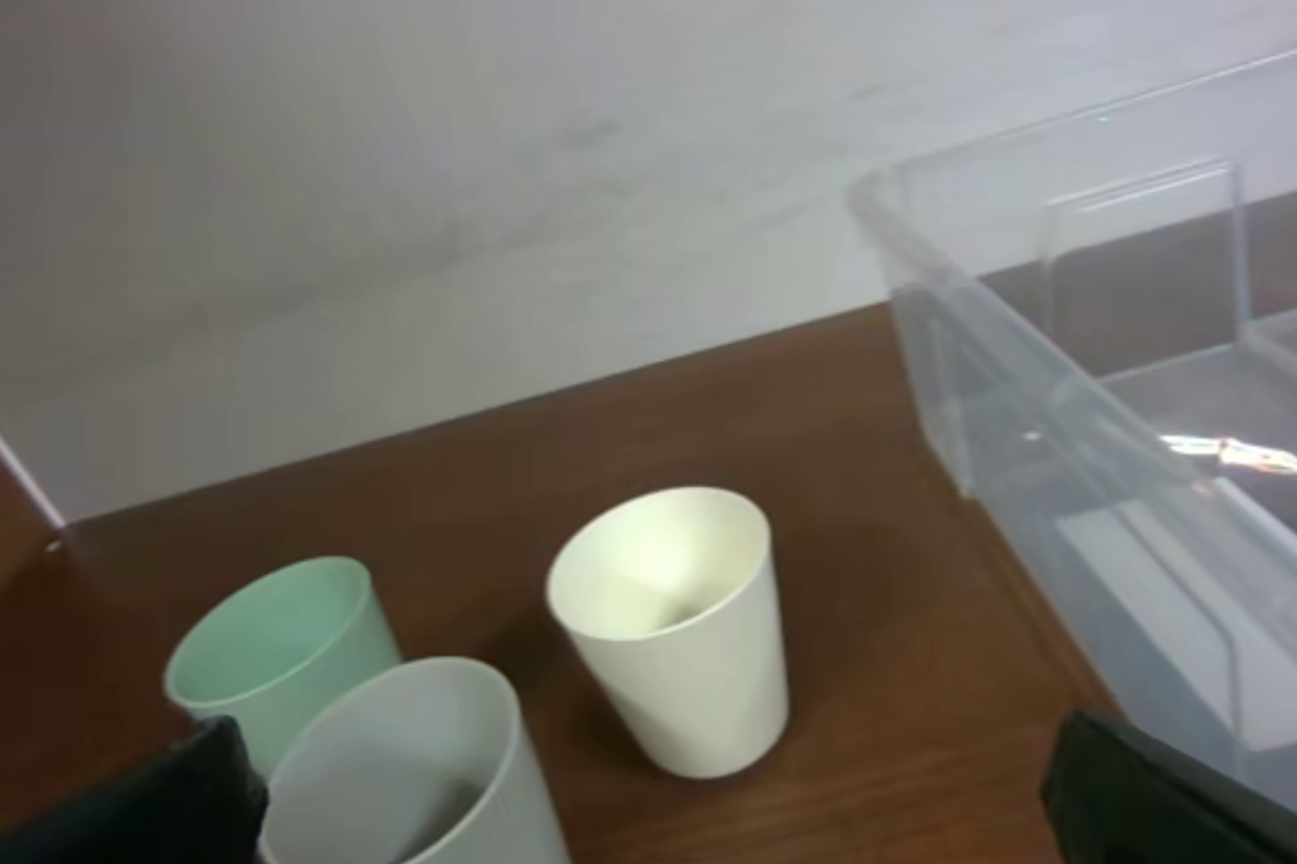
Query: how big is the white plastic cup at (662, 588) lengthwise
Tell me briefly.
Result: Probably 10.2cm.
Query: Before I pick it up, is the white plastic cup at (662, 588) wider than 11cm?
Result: no
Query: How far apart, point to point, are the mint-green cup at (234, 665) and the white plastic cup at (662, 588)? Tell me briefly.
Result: Roughly 17.2cm.
